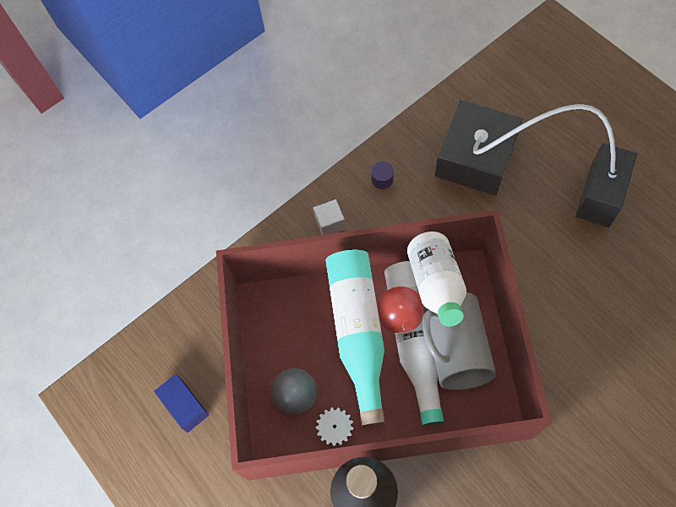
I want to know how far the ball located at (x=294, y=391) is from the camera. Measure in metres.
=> 0.981m or so.
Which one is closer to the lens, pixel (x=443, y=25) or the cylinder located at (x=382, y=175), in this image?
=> The cylinder located at (x=382, y=175), I think.
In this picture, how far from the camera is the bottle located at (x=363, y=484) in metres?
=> Its depth is about 0.703m.
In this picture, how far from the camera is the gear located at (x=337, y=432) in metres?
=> Approximately 1.006m.
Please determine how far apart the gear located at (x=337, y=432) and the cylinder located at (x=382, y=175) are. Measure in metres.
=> 0.407m
